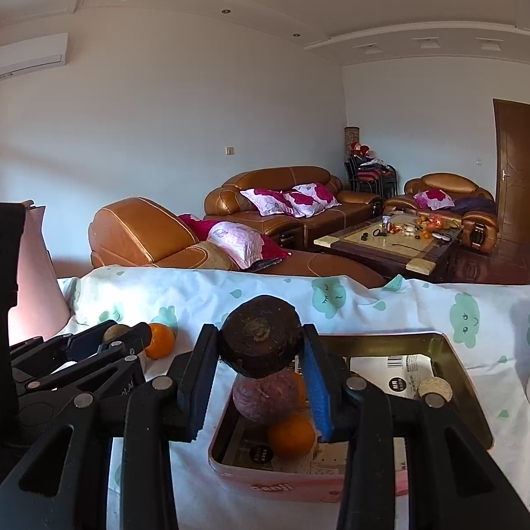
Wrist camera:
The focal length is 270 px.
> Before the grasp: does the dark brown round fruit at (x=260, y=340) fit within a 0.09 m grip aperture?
yes
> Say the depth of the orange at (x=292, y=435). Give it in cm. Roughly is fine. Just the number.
16
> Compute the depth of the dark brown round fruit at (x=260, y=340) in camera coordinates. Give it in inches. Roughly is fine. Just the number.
4
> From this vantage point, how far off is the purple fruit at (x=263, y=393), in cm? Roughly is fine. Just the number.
17
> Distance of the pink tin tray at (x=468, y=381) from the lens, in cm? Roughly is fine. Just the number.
15
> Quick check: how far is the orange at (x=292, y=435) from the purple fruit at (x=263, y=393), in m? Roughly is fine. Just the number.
0.04
